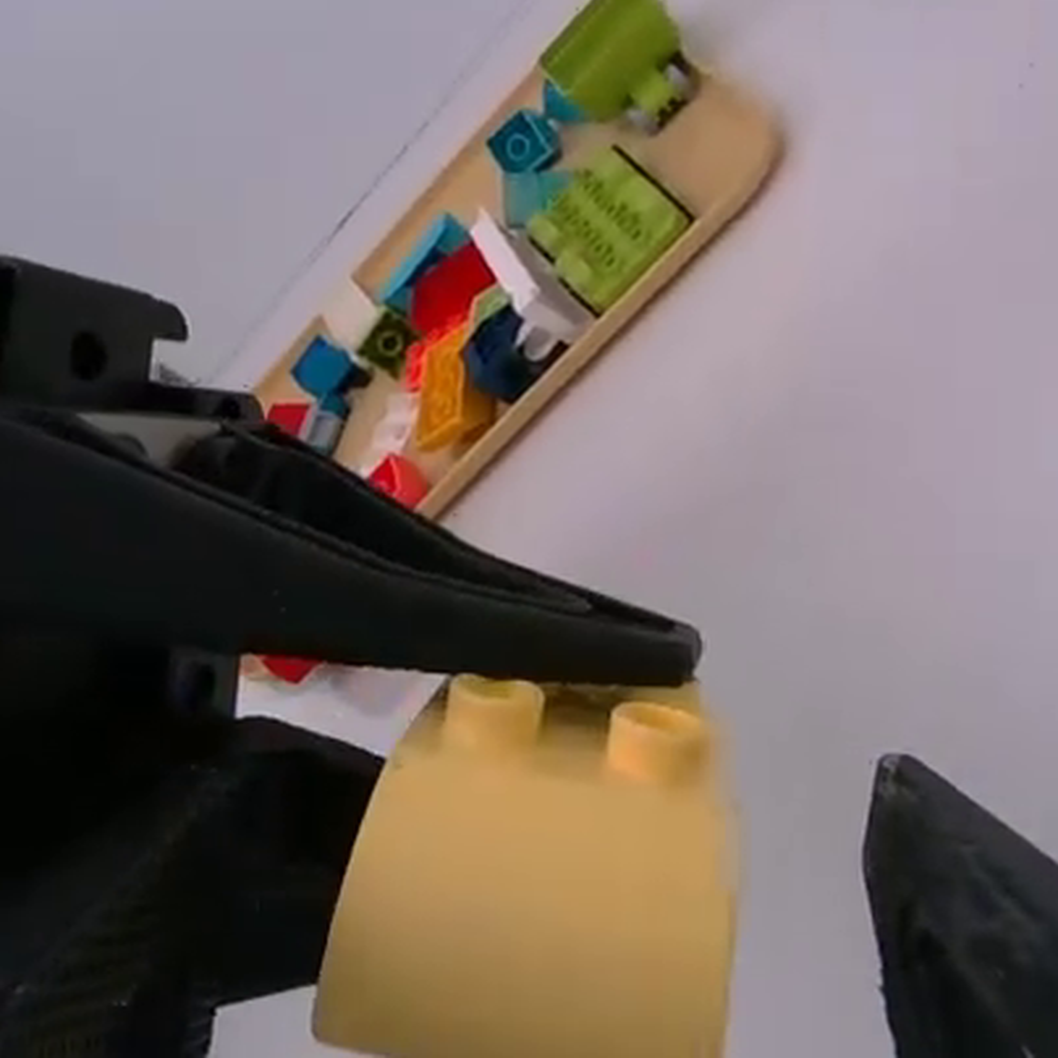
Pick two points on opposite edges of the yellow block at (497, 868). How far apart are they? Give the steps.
Real size ≈ 3.1 cm
Endpoints: (352, 863), (737, 878)
Size in pixels = sqrt((737 - 352)^2 + (878 - 863)^2) = 385 px
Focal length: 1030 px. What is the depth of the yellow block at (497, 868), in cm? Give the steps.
Distance from the camera = focal length * real size / size in pixels = 1030 * 3.1 / 385 = 8.3 cm
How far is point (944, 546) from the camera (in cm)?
29.0
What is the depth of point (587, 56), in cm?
51.6
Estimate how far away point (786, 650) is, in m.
0.31
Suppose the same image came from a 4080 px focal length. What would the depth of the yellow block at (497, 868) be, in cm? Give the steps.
Distance from the camera = focal length * real size / size in pixels = 4080 * 3.1 / 385 = 32.9 cm
